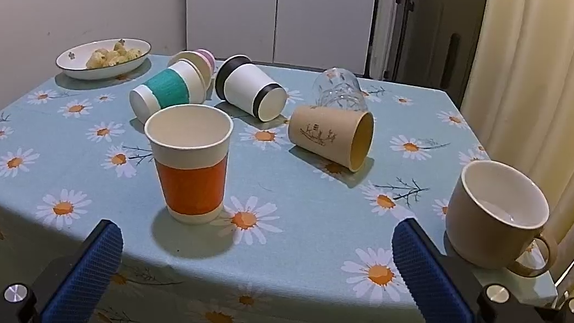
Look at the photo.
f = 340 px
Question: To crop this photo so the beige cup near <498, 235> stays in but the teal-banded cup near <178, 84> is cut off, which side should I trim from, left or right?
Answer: left

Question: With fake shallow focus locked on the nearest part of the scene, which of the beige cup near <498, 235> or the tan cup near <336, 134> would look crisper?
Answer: the beige cup

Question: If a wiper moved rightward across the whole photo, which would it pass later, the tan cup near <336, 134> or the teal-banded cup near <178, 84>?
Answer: the tan cup

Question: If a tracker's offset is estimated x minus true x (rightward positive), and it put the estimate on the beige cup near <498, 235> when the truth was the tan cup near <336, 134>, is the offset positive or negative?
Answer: positive

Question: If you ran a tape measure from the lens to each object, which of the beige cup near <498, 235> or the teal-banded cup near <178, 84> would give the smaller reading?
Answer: the beige cup

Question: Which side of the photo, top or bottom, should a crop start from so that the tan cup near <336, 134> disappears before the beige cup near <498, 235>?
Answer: top

